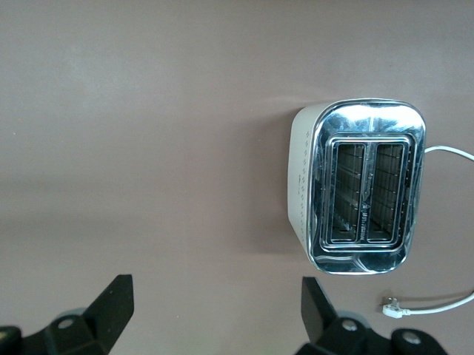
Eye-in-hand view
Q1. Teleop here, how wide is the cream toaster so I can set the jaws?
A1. About 6.0 in, judging by the image.

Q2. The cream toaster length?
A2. Around 9.7 in long.

